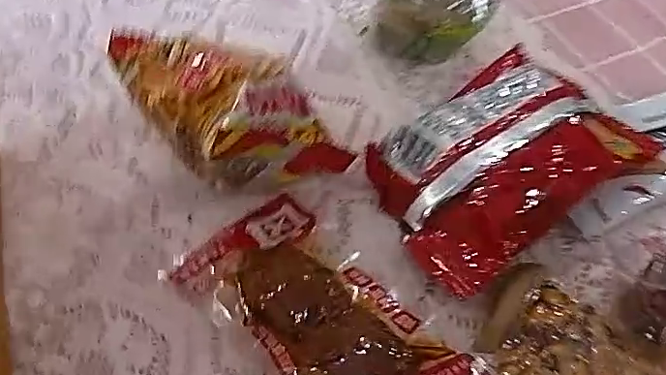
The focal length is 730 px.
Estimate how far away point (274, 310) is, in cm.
25.1
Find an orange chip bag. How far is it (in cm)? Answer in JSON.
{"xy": [232, 113], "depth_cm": 25.0}
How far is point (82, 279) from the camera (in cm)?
26.7
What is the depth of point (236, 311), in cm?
26.1
